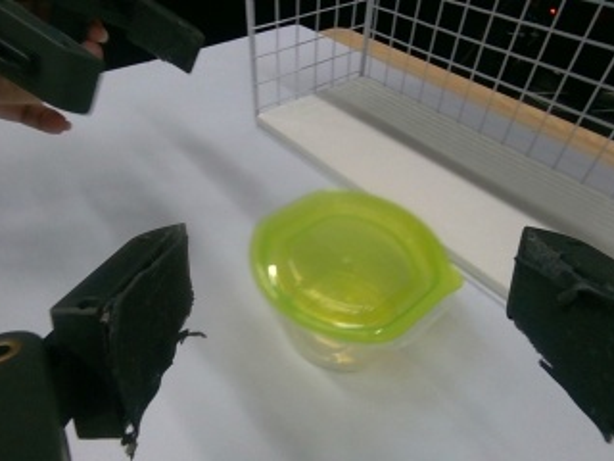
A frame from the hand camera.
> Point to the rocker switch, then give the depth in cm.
not visible
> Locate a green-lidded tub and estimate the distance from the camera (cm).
(354, 266), 22.6 cm
